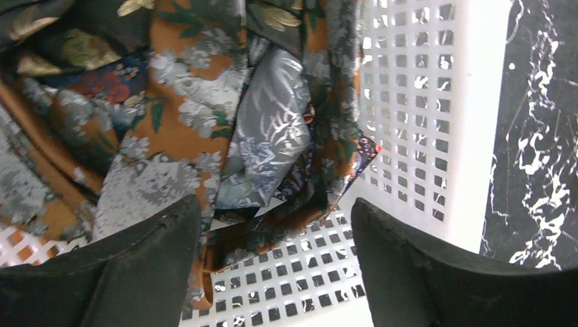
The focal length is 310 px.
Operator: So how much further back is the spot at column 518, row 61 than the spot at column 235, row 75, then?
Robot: 0.096 meters.
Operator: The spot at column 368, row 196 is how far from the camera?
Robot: 0.229 meters.
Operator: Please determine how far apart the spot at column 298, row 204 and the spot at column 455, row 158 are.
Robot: 0.089 meters.
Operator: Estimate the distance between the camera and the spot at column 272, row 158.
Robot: 0.166 meters.
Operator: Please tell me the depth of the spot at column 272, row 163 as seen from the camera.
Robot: 0.167 meters.
